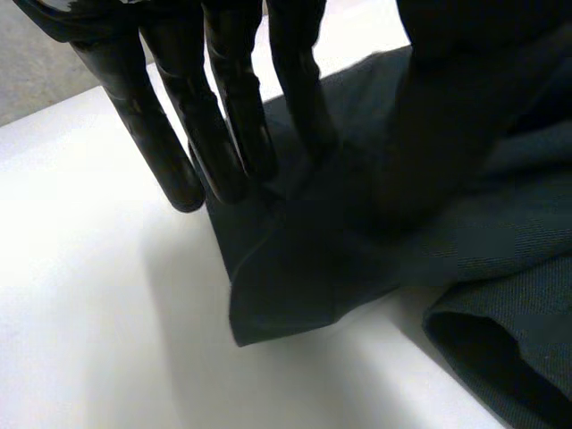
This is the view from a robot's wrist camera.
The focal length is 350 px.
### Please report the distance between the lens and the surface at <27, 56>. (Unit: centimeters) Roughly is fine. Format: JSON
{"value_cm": 47}

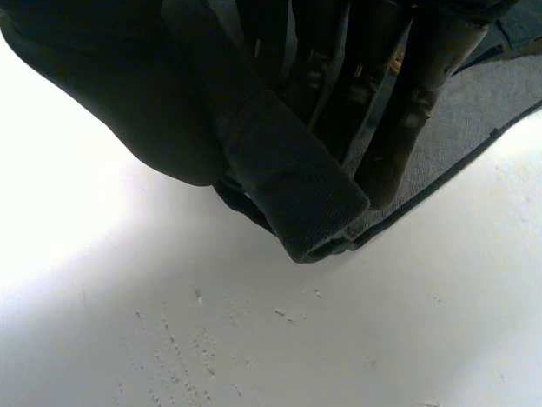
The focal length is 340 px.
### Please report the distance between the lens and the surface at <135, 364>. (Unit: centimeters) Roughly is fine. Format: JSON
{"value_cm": 11}

